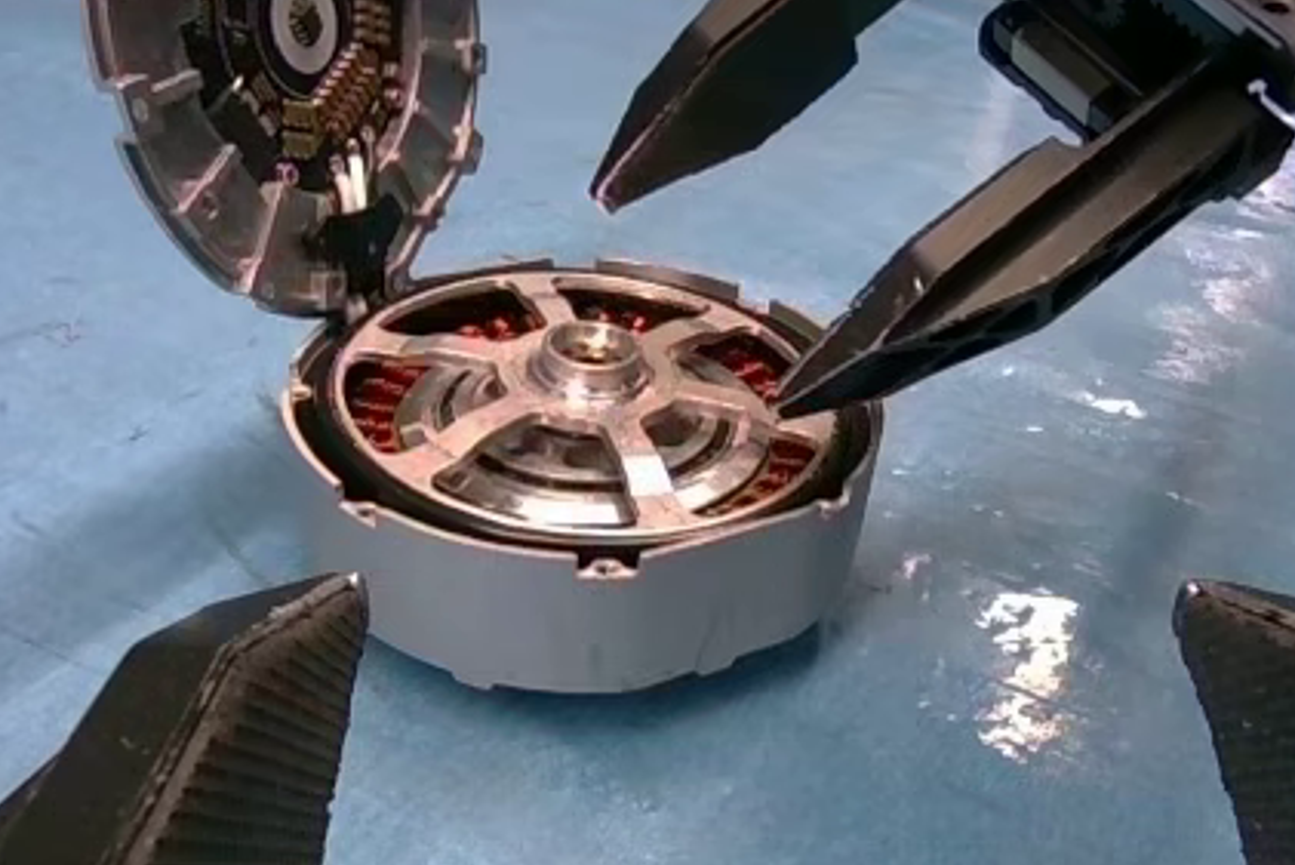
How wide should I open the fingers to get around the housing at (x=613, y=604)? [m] The housing at (x=613, y=604): about 0.079 meters.
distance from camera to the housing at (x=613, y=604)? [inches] That's 6.2 inches.
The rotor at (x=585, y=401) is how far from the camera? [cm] 19.0 centimeters from the camera.
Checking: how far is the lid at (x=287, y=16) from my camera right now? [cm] Roughly 18.4 centimeters from the viewpoint.
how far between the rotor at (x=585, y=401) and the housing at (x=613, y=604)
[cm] Close to 4.4 centimeters.
